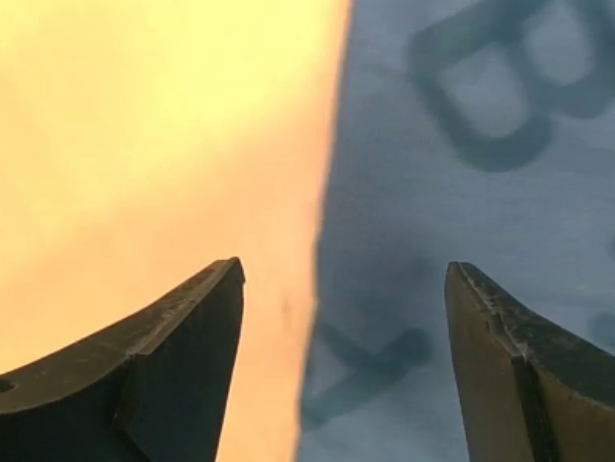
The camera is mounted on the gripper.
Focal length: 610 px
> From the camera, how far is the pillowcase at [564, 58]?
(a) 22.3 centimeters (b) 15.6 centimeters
b
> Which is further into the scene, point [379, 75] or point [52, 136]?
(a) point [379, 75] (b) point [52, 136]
b
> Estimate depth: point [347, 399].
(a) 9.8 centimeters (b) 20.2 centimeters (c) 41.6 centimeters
b
